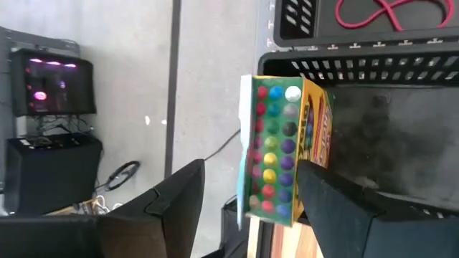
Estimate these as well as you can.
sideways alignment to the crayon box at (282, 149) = 1.4 cm to the right
